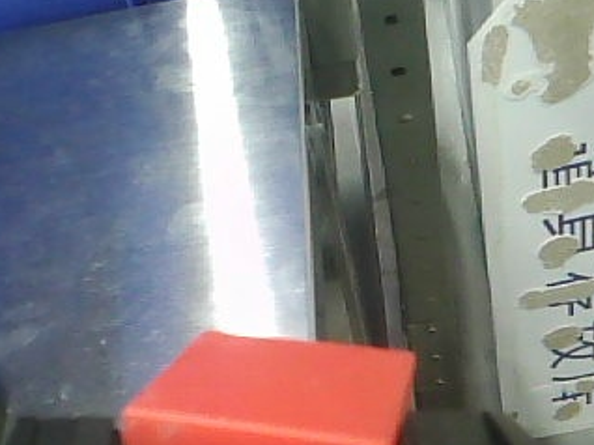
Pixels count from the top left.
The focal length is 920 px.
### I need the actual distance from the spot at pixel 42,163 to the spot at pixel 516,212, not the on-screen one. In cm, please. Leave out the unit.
53.6

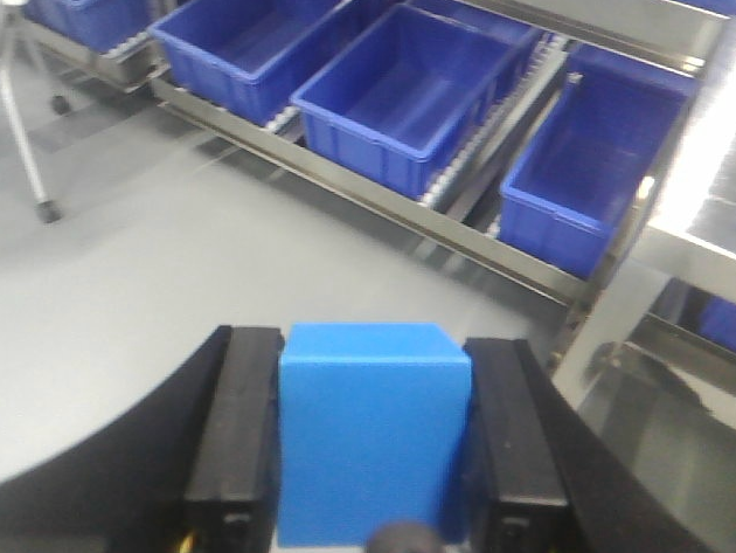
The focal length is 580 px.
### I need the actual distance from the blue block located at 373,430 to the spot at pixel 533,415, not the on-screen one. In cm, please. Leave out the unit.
2.9

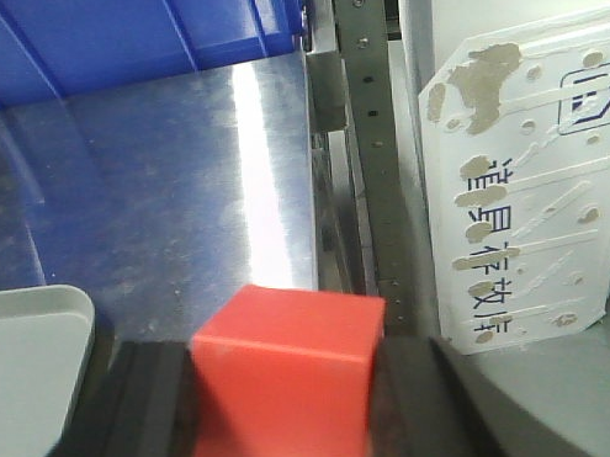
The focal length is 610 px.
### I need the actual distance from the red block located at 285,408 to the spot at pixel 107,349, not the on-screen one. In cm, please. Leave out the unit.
25.6

